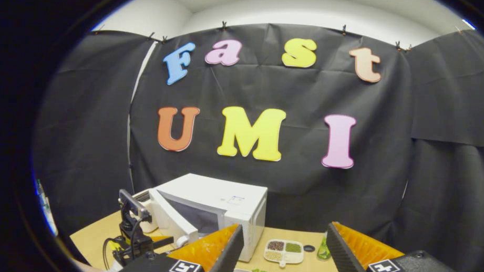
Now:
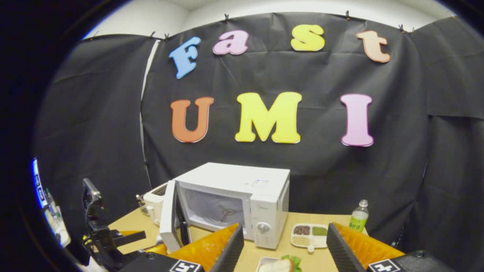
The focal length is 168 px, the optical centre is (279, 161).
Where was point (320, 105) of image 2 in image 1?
[304, 124]
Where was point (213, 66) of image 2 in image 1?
[203, 75]
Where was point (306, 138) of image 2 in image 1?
[287, 157]
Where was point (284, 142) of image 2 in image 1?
[264, 159]
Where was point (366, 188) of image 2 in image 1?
[342, 208]
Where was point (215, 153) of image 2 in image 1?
[197, 164]
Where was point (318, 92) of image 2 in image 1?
[303, 110]
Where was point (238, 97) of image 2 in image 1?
[224, 110]
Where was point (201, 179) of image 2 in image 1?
[179, 191]
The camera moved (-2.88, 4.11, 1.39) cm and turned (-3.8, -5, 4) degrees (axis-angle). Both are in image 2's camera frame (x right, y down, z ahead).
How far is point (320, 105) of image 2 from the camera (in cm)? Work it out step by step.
Match in image 1: (304, 124)
Lens distortion: too large to triangulate
Estimated depth ≈ 79.4 cm
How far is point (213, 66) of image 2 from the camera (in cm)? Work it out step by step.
Match in image 1: (203, 75)
Lens distortion: too large to triangulate
Estimated depth ≈ 78.1 cm
